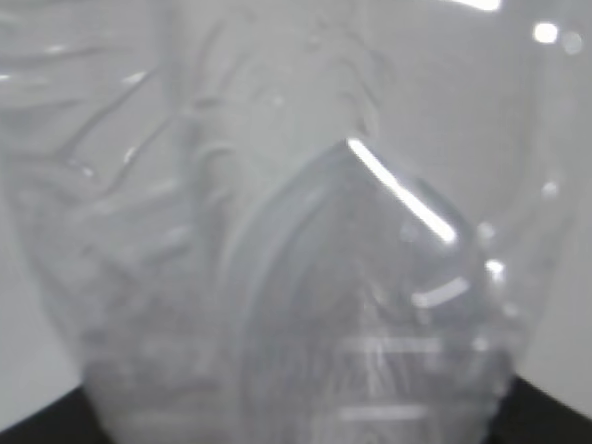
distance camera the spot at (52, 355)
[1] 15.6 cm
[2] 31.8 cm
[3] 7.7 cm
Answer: [2] 31.8 cm
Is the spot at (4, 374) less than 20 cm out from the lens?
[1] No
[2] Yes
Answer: [1] No
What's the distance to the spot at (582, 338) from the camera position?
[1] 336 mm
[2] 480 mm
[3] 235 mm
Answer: [1] 336 mm
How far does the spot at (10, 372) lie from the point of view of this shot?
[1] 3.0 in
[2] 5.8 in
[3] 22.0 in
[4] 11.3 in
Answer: [4] 11.3 in
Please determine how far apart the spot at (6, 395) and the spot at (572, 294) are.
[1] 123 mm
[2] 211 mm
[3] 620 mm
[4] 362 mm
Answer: [4] 362 mm
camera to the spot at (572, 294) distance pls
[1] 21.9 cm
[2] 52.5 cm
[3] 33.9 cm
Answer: [3] 33.9 cm
